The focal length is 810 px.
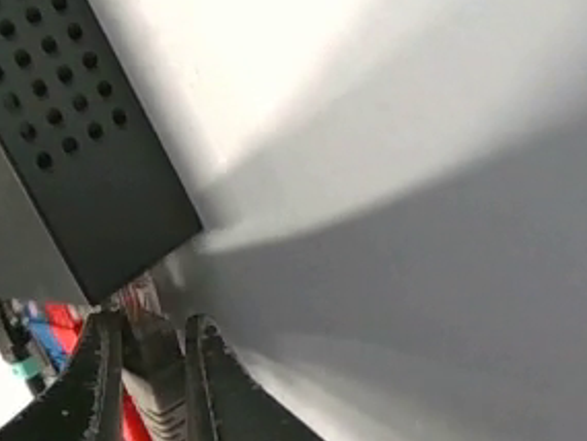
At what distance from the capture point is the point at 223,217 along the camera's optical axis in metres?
0.129

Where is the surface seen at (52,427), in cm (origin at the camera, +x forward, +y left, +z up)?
(8.7, 2.7, -2.3)

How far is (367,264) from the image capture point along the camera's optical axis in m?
0.110

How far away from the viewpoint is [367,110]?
95 mm

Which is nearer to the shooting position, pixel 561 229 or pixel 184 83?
pixel 561 229

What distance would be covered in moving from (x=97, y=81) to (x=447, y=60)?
0.188ft

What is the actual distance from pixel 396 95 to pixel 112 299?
7.4 cm

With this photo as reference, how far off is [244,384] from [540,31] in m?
0.055

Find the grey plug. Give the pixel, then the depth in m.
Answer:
(157, 400), 0.155 m

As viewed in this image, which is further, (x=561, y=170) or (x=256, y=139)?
(x=256, y=139)

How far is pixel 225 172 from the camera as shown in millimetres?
122

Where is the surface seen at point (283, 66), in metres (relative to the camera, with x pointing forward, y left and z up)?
(0.101, 0.002, 0.019)

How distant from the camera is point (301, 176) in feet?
0.360

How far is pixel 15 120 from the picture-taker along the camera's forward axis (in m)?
0.111

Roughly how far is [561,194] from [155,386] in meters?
0.094

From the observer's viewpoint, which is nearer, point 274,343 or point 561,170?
point 561,170

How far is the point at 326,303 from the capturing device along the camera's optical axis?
0.122m

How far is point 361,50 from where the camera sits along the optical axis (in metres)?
0.091
